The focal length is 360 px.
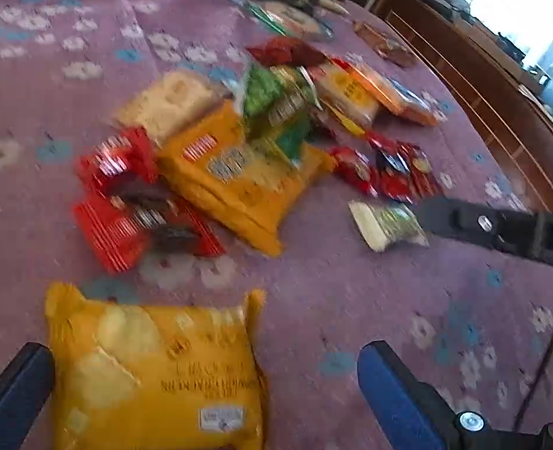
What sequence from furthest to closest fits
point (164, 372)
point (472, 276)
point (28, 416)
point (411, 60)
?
point (411, 60)
point (472, 276)
point (164, 372)
point (28, 416)

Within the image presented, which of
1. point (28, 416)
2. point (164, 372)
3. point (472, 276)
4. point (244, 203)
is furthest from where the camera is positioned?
point (472, 276)

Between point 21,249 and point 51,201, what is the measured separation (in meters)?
0.029

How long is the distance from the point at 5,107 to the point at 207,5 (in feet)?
0.855

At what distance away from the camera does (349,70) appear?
1.053 ft

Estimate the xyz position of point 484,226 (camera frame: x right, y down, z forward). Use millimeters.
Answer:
(98, 0, 149)

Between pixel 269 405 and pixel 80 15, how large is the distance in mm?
323

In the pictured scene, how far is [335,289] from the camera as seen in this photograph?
17.9 centimetres

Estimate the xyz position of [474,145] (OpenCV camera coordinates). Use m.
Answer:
(0.253, -0.098, 0.399)

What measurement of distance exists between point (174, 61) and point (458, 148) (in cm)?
31.3

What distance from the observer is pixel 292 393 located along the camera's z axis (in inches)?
5.33

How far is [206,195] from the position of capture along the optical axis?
16.1 cm

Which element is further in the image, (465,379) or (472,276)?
(472,276)

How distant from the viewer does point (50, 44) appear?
0.207 m

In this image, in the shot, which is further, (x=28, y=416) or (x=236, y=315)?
(x=236, y=315)

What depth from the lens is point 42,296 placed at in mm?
114

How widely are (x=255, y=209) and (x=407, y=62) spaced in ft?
1.477

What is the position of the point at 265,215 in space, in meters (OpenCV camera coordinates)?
(-0.005, -0.004, 0.165)

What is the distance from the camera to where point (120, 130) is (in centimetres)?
18.3

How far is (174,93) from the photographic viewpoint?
0.205 meters

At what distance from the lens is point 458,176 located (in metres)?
0.333

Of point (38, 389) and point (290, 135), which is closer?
point (38, 389)
